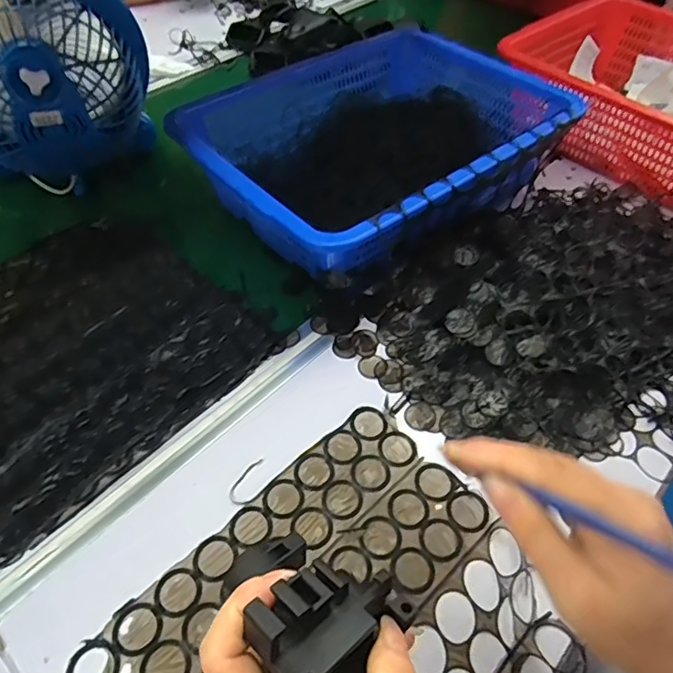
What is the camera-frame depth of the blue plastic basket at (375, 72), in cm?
64.3
